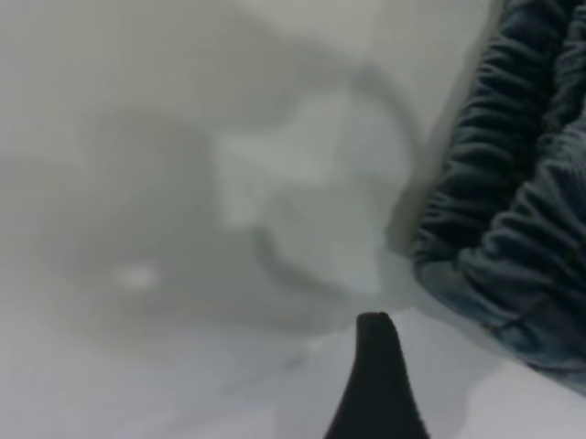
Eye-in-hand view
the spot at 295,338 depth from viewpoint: 13 cm.
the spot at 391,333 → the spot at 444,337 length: 4 cm.
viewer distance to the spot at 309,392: 13 cm.
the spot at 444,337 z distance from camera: 15 cm.
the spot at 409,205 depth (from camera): 15 cm.
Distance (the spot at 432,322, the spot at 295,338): 4 cm.
